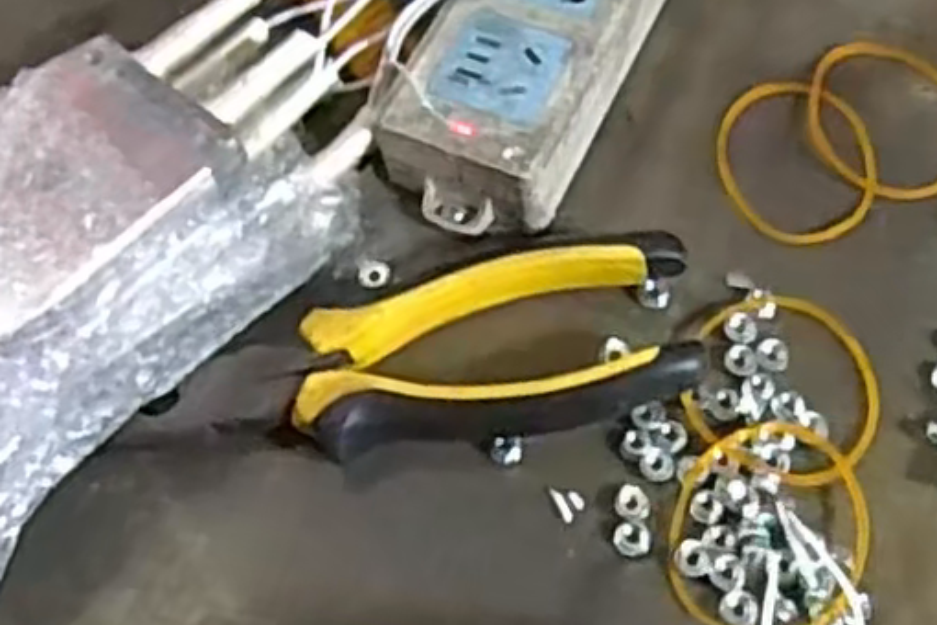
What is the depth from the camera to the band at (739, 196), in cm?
36.2
